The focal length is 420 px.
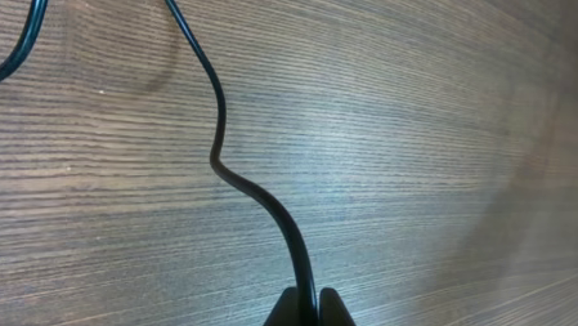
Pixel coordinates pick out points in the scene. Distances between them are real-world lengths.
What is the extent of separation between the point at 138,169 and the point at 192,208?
1.25 inches

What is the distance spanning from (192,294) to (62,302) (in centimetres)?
5.7

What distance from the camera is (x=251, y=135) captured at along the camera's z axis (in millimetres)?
215

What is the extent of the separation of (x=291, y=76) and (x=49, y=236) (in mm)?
133

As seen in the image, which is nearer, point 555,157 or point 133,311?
point 133,311

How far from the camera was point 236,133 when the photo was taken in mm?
210

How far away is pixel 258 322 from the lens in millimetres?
235

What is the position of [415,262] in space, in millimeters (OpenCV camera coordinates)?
(96, 75, 312)

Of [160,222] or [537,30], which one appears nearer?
[160,222]

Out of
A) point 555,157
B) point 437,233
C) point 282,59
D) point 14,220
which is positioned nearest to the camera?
point 14,220

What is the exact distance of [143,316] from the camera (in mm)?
196

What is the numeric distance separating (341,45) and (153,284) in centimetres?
16.1

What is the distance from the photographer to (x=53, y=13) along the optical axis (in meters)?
0.159

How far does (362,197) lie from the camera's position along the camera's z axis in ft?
0.879

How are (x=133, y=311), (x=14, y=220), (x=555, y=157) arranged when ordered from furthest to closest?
(x=555, y=157) → (x=133, y=311) → (x=14, y=220)

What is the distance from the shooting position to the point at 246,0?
0.203m

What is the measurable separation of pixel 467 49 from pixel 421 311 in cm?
20.8

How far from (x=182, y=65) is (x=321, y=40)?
0.268 feet

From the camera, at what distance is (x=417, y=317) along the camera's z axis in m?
0.325

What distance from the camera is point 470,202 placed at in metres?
0.345

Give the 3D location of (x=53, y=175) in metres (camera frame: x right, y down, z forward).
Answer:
(-0.092, 0.005, 0.167)

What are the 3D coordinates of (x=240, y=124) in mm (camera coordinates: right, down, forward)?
(-24, -19, 210)
